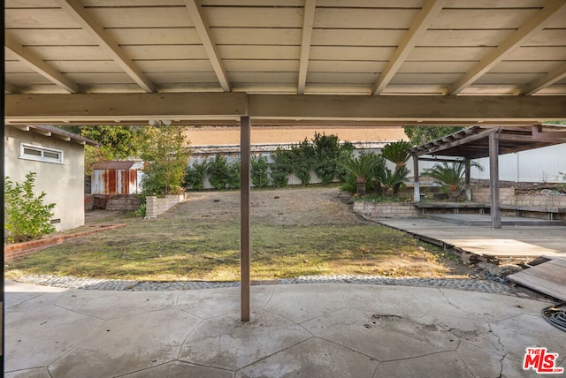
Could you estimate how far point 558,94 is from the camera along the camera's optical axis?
2.38 m

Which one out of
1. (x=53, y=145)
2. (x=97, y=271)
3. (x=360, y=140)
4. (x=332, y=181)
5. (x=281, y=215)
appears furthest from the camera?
(x=360, y=140)

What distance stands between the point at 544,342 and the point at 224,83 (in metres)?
3.10

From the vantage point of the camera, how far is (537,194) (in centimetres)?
845

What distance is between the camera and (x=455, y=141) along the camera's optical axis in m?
8.12

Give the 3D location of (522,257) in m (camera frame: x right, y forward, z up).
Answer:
(3.39, 4.05, -0.97)

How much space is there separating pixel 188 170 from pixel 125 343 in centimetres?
1262

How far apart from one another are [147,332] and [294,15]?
8.29 ft

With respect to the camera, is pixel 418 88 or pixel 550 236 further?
pixel 550 236

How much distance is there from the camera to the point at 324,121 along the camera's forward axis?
251 cm

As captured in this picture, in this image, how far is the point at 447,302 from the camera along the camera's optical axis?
2.88m

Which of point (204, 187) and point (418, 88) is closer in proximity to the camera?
point (418, 88)

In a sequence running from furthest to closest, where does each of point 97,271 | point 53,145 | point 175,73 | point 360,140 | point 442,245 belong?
1. point 360,140
2. point 53,145
3. point 442,245
4. point 97,271
5. point 175,73

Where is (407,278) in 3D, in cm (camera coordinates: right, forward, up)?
(163, 375, -118)

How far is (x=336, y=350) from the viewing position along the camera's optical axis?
6.74ft

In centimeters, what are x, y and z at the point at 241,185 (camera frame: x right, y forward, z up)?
(-35, 247, 3)

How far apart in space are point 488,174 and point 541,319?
1080cm

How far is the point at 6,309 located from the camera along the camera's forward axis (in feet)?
9.21

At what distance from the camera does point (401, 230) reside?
23.0 ft

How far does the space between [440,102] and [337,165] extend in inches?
463

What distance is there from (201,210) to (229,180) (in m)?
4.05

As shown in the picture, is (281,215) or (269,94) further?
(281,215)

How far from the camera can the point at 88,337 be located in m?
2.25
